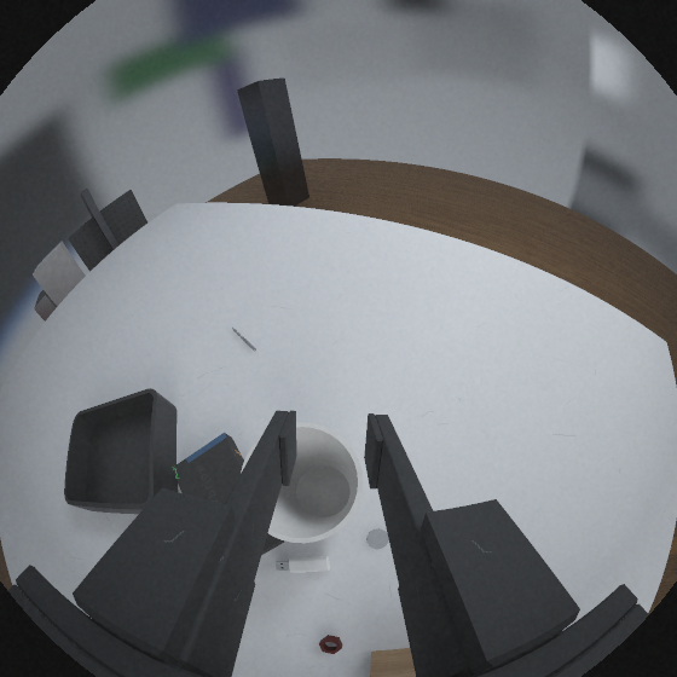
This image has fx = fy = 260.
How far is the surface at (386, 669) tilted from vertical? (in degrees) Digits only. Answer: 1
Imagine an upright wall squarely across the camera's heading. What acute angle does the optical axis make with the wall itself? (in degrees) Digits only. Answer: 39
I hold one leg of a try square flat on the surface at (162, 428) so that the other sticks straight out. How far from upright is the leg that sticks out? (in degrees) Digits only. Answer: 90
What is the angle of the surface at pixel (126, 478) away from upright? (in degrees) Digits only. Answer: 90
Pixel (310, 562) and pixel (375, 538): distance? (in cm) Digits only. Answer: 5.5
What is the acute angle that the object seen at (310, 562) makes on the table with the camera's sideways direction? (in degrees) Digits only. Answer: 9
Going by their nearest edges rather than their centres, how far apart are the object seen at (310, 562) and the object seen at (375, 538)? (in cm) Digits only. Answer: 3.4
